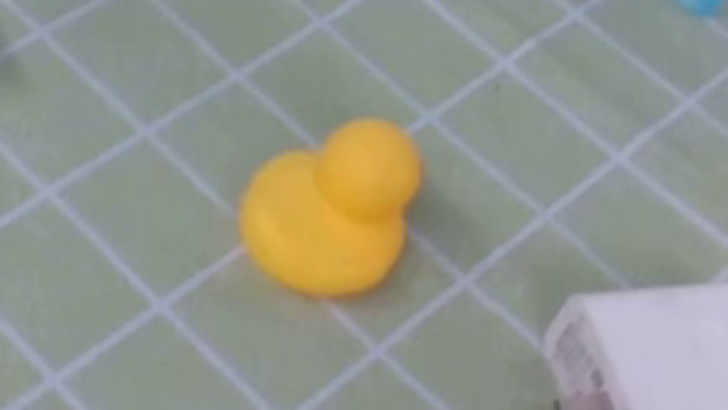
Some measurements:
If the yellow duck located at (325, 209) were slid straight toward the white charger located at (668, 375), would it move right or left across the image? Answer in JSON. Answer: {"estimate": "right"}
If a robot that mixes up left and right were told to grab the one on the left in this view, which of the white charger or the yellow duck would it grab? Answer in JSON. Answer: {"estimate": "the white charger"}
